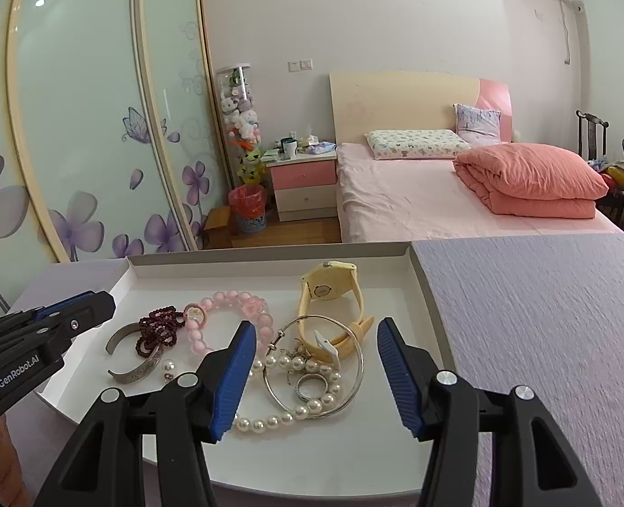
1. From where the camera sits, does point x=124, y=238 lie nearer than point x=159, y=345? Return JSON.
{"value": false}
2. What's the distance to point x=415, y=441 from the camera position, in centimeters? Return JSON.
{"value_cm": 12.8}
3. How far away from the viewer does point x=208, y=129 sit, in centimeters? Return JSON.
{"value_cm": 179.7}
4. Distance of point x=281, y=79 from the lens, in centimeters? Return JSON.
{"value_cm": 175.6}
